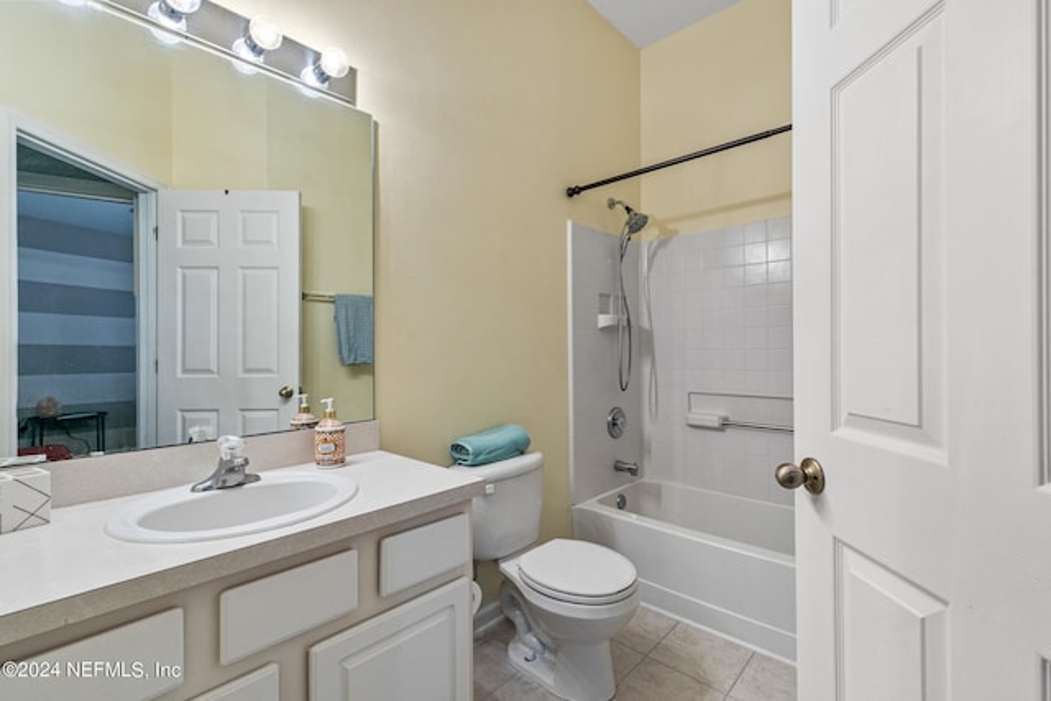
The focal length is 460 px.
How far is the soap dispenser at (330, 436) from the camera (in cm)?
127.0
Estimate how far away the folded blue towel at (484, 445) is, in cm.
172.9
